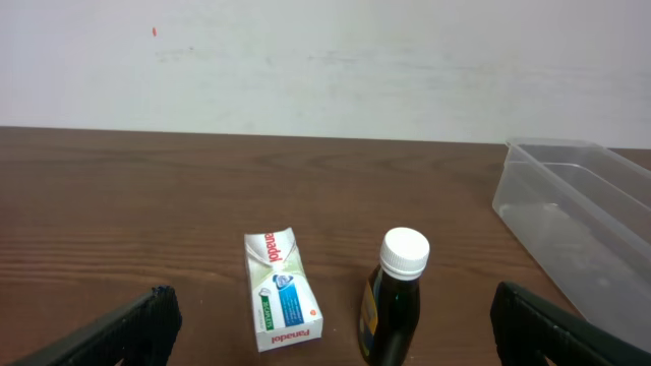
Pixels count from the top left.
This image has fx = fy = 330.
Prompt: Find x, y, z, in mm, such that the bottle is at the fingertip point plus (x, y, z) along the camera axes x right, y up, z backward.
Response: 42, -51, -124

